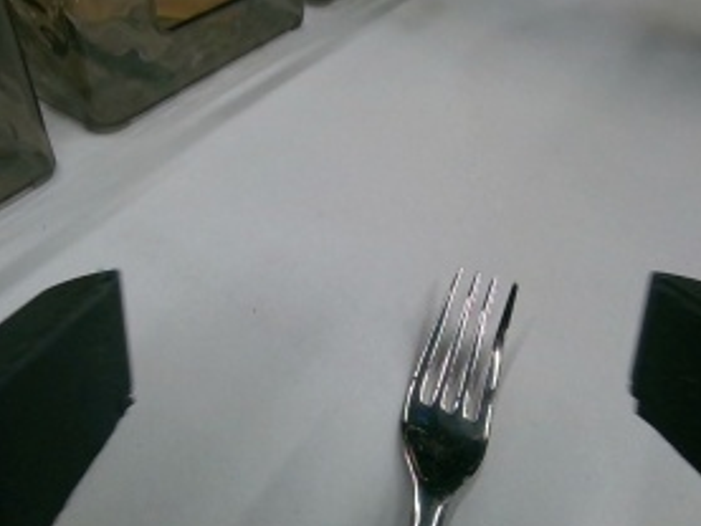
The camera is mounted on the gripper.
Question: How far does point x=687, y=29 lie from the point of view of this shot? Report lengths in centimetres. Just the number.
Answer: 38.1

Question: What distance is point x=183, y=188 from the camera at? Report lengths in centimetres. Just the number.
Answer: 20.6

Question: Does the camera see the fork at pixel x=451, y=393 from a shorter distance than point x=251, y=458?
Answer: Nope

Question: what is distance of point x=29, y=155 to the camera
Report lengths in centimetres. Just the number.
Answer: 18.8

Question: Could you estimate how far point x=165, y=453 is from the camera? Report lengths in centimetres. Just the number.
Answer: 13.7

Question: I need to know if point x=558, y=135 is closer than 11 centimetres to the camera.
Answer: Nope

